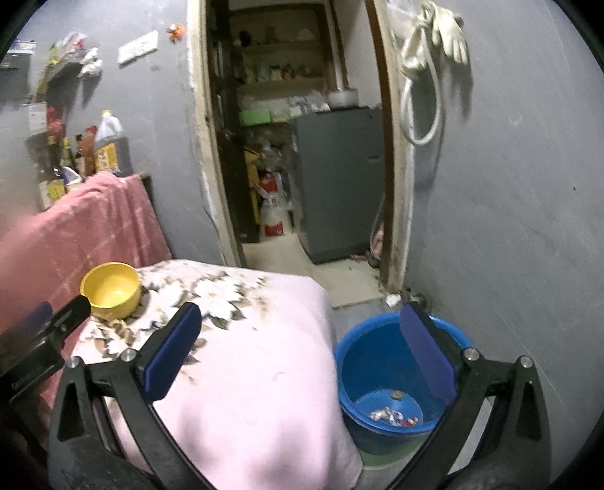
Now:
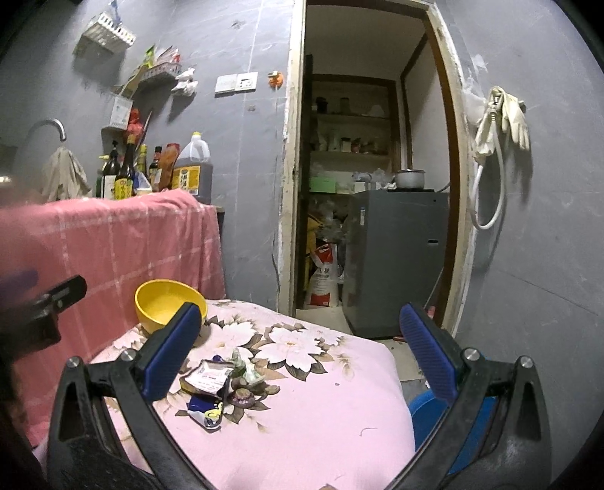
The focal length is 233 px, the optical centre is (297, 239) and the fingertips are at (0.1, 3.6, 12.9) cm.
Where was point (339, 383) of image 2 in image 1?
[256, 327]
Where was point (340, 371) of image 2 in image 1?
[258, 315]
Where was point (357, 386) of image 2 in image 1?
[273, 329]
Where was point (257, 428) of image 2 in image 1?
[189, 381]
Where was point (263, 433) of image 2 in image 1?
[193, 385]
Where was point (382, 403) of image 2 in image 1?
[298, 344]
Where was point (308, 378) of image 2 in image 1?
[229, 326]
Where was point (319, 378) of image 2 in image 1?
[239, 324]
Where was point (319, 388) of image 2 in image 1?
[237, 335]
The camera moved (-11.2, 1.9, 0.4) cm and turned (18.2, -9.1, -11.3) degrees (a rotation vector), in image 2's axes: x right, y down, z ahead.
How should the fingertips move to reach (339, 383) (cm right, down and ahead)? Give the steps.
Same point in image 1: (256, 327)
Lens distortion: too large to triangulate
Depth by eye ~ 29.0 cm
Right of the camera ~ 6.1 cm
Down from the camera ~ 21.1 cm
Offset = (right, down, depth) - fingertips = (6.1, 21.1, 29.0) - (0.1, 3.6, 12.9) = (6.0, 17.5, 16.1) cm
Between the fingers? no
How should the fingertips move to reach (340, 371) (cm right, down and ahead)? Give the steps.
Same point in image 1: (258, 315)
Lens distortion: too large to triangulate
Depth by eye ~ 31.4 cm
Right of the camera ~ 6.6 cm
Down from the camera ~ 20.5 cm
Offset = (right, down, depth) - fingertips = (6.6, 20.5, 31.4) - (0.1, 3.6, 12.9) = (6.5, 16.9, 18.5) cm
Between the fingers? no
